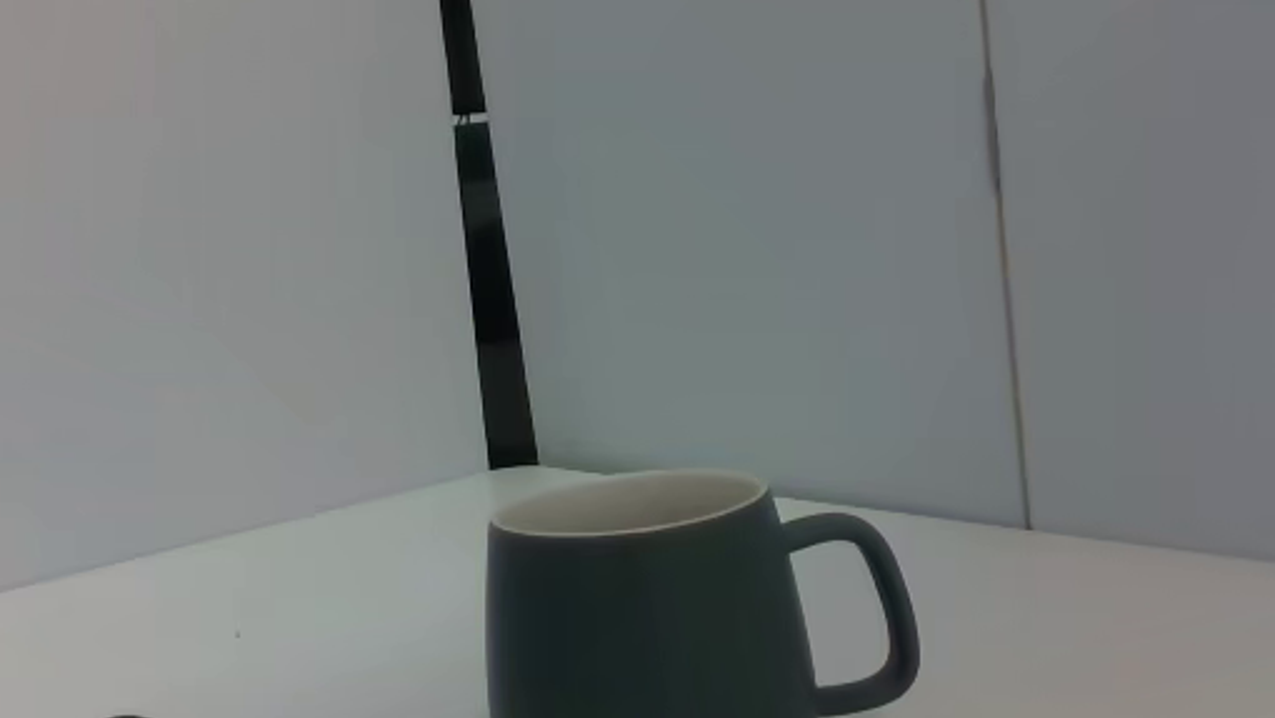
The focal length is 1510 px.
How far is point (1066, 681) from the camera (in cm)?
49.6
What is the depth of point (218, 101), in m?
0.894
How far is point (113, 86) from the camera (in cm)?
86.1
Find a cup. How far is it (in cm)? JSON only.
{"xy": [656, 696], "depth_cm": 40.6}
